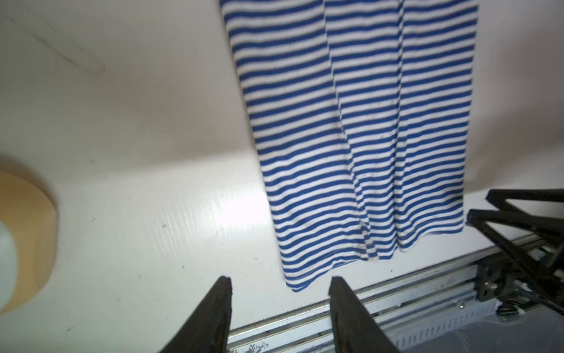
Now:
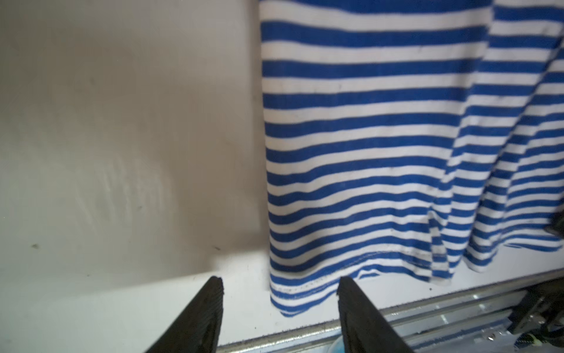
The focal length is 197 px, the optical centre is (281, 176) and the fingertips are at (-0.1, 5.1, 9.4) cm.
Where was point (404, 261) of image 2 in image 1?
[355, 252]
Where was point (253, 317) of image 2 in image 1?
[278, 297]
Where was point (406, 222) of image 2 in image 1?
[349, 230]
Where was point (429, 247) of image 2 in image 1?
[364, 241]
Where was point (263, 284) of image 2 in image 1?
[280, 273]
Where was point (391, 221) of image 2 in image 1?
[341, 231]
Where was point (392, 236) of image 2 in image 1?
[345, 239]
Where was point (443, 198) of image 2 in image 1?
[362, 214]
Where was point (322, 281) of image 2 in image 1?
[313, 270]
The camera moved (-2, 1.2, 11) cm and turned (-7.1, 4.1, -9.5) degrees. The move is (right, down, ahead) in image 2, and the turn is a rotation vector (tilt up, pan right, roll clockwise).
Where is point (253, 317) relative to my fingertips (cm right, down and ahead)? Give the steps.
Match in image 1: (278, 297)
Lens distortion: small
With the camera's turn undone = (278, 297) rotated by (7.1, -4.1, 9.5) degrees = (248, 263)
Disparity in y = 263 − 317 = -54 px
Pixels from centre = 263 − 176 = 87 px
Depth = (focal length × move down − pixels from centre × move ahead) ÷ disparity = (197 × 1.2 − 87 × 11) ÷ (-54) = (236.4 − 957) ÷ (-54) = -720.6 ÷ (-54) = 13.3 cm
Right of the camera ≈ -1.9 cm
Down from the camera ≈ 8.9 cm
From the fingertips = (right, down, depth) − fingertips = (-1.9, 8.9, 13.3) − (-0.1, 5.1, 9.4) = (-1.8, 3.8, 3.9) cm
Between the fingers? no
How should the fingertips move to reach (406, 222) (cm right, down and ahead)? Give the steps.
Match in image 1: (349, 230)
Lens distortion: small
With the camera's turn undone = (349, 230) rotated by (7.1, -4.1, 9.5) degrees = (325, 213)
Disparity in x = 325 − 406 = -81 px
Pixels from centre = 325 − 281 = 44 px
Depth = (focal length × move right − pixels from centre × move ahead) ÷ disparity = (197 × (-2) − 44 × 11) ÷ (-81) = (-394 − 484) ÷ (-81) = -878 ÷ (-81) = 10.8 cm
Right of the camera = (x − centre x) × depth ÷ focal length = (406 − 281) × 10.8 ÷ 197 = 6.9 cm
Down from the camera = (y − centre y) × depth ÷ focal length = (222 − 176) × 10.8 ÷ 197 = 2.5 cm
From the fingertips = (right, down, depth) − fingertips = (6.9, 2.5, 10.8) − (-0.1, 5.1, 9.4) = (7.0, -2.6, 1.4) cm
Between the fingers? no
